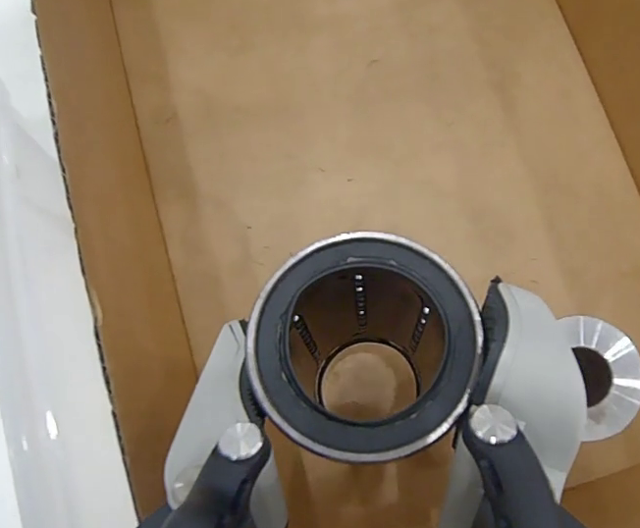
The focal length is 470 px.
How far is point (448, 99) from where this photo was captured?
8.22 inches

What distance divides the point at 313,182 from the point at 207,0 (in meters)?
0.104

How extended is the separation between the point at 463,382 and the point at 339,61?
170 mm

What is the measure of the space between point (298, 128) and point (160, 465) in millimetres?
145

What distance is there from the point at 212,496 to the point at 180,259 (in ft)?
0.450

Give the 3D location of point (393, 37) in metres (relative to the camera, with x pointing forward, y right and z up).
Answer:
(0.220, 0.032, 0.102)

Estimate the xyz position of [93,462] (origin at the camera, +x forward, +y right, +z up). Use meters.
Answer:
(0.110, -0.053, -0.046)

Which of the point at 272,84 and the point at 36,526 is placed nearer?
the point at 36,526

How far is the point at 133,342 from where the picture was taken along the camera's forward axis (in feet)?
0.487

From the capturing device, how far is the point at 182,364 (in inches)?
7.02

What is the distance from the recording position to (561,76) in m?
0.205

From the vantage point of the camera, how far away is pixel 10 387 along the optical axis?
101mm

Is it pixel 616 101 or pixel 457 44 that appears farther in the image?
pixel 457 44

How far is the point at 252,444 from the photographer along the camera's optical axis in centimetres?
8.7

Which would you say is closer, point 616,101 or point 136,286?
point 136,286

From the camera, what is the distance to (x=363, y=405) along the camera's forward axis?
178mm

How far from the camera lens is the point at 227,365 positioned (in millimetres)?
109
